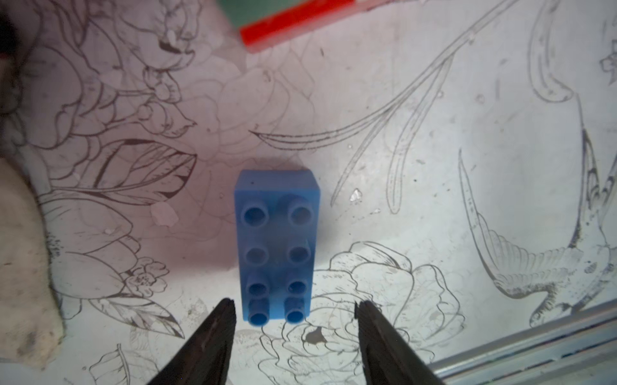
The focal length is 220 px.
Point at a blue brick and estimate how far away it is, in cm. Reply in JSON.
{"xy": [275, 197], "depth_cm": 7.8}
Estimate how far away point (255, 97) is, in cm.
8.4
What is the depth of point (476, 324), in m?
0.155
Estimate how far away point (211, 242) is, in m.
0.107
